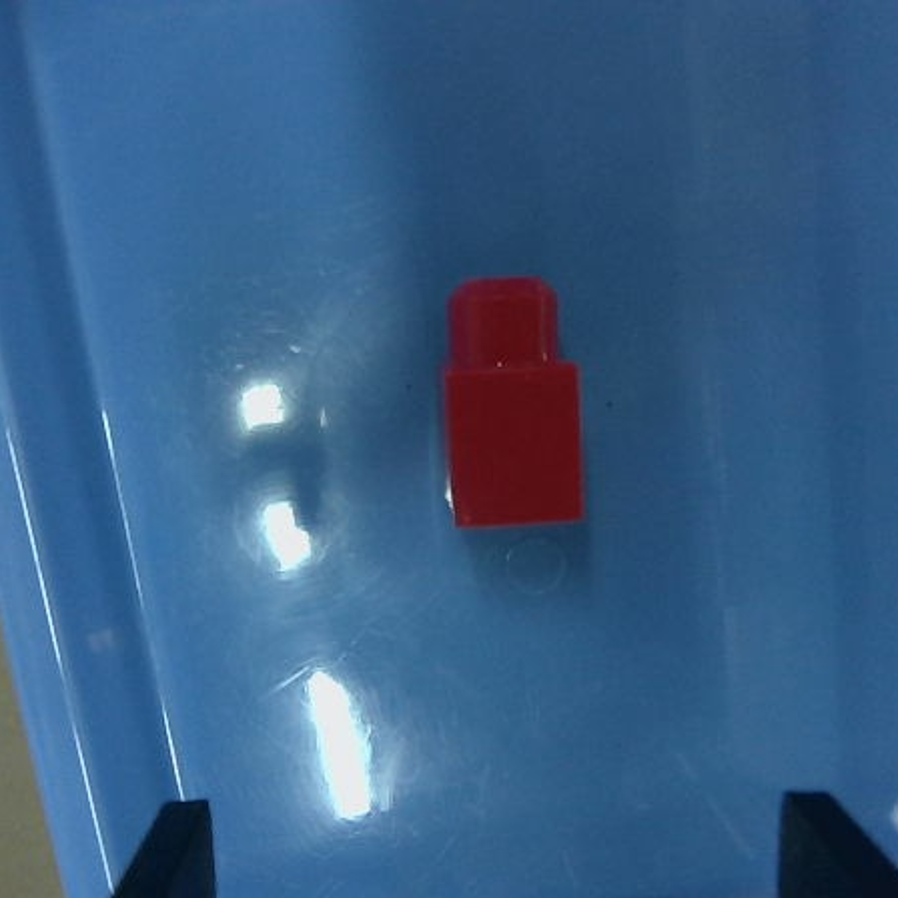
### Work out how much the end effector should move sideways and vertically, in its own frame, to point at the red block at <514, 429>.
It's 0.009 metres right and 0.064 metres up.

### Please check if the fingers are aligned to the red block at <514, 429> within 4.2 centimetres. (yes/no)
no

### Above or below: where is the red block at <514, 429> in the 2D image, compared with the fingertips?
The red block at <514, 429> appears above the fingertips in the 2D image.

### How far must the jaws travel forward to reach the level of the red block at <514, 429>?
The red block at <514, 429> is 0.061 metres ahead.

